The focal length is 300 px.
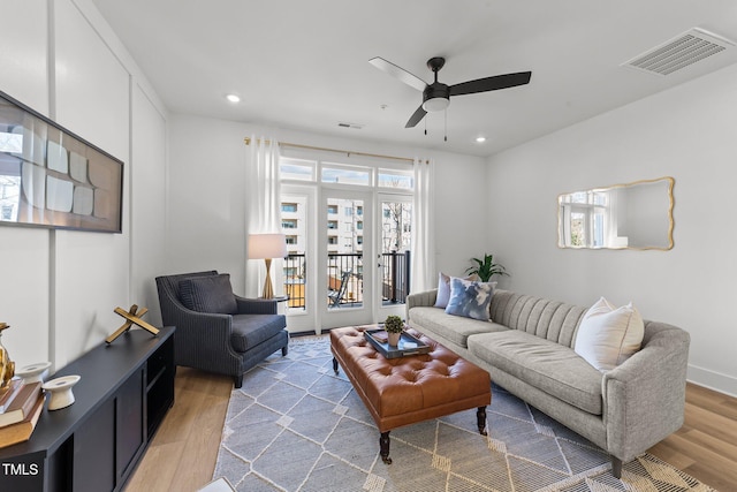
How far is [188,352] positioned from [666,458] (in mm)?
3527

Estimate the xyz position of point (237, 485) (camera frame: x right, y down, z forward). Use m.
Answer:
(-0.68, 1.25, 1.57)

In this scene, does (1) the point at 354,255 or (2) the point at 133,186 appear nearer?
(2) the point at 133,186

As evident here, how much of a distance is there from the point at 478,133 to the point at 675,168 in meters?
2.08

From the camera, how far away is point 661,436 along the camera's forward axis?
5.65 ft

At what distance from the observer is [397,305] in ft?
15.7

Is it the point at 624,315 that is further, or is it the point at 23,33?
the point at 624,315

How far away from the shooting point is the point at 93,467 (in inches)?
51.3

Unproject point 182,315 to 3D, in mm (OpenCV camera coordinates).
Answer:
(-1680, 624, 2721)

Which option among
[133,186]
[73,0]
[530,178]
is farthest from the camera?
[530,178]

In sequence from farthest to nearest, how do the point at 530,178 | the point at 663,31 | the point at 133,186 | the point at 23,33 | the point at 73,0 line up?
the point at 530,178, the point at 133,186, the point at 663,31, the point at 73,0, the point at 23,33

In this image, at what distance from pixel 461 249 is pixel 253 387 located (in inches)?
148

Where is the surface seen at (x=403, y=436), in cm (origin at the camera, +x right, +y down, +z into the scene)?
(23, 125, 198)

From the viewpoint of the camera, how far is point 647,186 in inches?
123

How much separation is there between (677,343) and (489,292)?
1.64m

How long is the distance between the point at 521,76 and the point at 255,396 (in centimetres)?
316

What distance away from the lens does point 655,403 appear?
1671mm

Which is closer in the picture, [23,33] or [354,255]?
[23,33]

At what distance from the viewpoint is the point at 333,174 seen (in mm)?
4375

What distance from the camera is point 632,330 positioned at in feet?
6.19

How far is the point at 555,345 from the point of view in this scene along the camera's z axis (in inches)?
95.9

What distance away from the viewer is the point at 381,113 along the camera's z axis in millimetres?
3572

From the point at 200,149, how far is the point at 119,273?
1.93 meters
